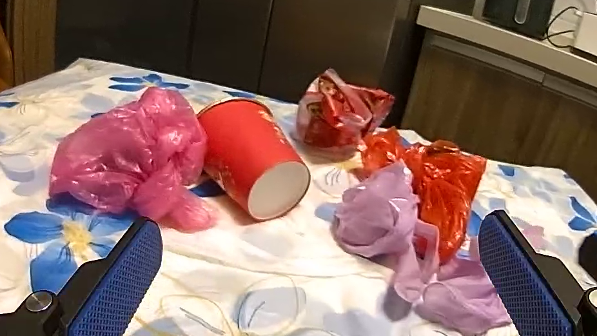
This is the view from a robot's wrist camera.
> Someone wants to drag the red plastic bag seen at (445, 194) to the red paper cup. Do they drag it right or left in the picture?
[A] right
[B] left
B
> Hey, in this wrist-cam shot, is the crumpled pink bag seen at (133, 155) down or up from the lilac bag seen at (391, 229)?
[A] down
[B] up
B
> Considering only the image's vertical axis, to reach the red foil wrapper, which way does the lilac bag seen at (391, 229) need to move?
[A] down
[B] up
B
> The lilac bag seen at (391, 229): which way does the crumpled pink bag seen at (133, 155) have to move to get there, right or left?
[A] left
[B] right
B
> To bring the red plastic bag seen at (445, 194) to the red foil wrapper, is the motion to the right or to the left in the image?
[A] left
[B] right
A
